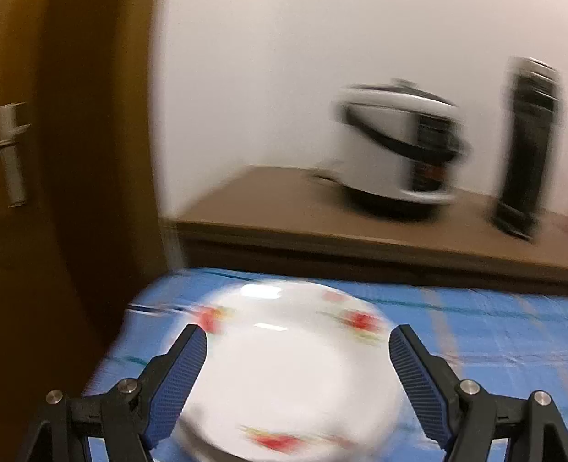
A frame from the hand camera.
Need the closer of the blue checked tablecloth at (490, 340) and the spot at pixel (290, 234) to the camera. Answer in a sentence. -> The blue checked tablecloth at (490, 340) is nearer.
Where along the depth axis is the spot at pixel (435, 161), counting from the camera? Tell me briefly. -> Roughly 0.373 m.
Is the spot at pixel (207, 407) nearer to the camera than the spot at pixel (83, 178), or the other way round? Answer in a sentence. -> The spot at pixel (207, 407) sits closer.
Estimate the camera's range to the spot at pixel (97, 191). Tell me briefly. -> Roughly 0.313 m.
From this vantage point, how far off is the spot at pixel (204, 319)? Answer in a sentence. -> That's 0.230 m.
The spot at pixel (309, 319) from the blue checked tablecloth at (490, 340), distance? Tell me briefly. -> Approximately 0.208 m.
